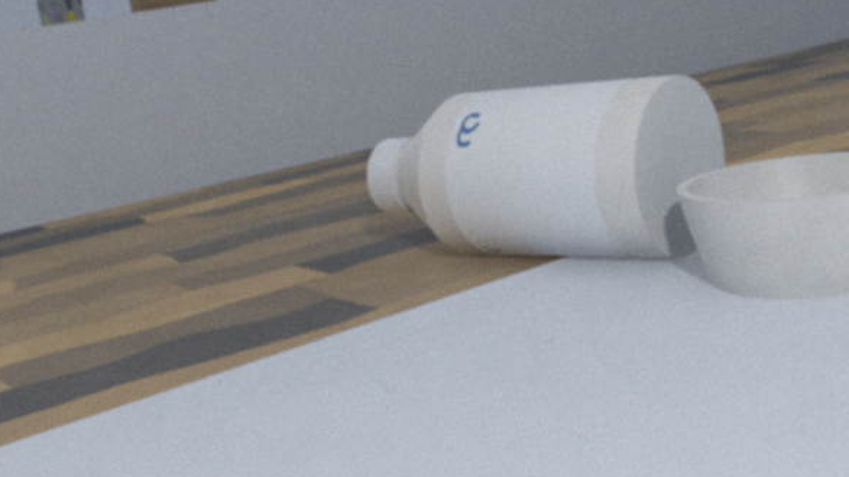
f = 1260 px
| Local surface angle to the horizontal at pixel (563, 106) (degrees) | 33 degrees |
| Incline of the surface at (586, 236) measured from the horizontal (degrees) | 53 degrees |
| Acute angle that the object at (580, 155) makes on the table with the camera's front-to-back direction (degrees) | 49 degrees |
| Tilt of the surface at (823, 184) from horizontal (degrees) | 76 degrees |
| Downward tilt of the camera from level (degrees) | 11 degrees |
